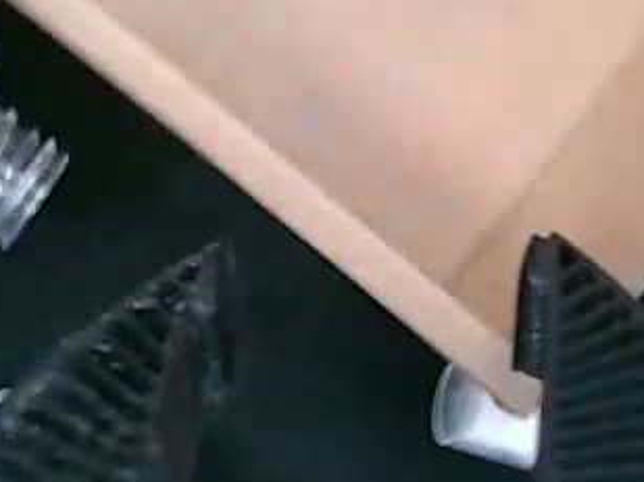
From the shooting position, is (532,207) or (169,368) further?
(532,207)

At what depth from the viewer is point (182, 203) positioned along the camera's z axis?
0.180 metres

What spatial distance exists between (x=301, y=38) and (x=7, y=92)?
5.5cm

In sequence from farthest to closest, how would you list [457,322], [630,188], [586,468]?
[630,188], [457,322], [586,468]

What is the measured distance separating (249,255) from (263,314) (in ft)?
0.039

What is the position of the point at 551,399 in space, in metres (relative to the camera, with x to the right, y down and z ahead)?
(0.024, 0.017, 0.103)

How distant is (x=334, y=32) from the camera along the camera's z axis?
179mm

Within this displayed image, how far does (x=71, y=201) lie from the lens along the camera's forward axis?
176 mm

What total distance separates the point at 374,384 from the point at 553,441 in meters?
0.098

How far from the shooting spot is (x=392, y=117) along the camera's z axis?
18.4 cm

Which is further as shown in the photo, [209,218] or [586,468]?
[209,218]

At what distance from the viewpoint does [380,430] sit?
0.642 ft

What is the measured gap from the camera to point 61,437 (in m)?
0.098

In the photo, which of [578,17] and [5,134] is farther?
[578,17]

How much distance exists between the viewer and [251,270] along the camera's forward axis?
18.5 centimetres

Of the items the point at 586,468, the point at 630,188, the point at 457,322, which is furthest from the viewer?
the point at 630,188

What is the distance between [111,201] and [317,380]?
0.178ft

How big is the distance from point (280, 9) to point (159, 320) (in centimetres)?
8.2

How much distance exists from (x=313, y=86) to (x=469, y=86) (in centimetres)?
3.2

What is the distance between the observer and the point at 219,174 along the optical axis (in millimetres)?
181

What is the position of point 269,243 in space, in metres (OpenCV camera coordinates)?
(-0.010, 0.000, 0.185)

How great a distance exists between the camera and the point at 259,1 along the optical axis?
176 millimetres

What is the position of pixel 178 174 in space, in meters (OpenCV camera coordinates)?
(-0.027, -0.013, 0.179)
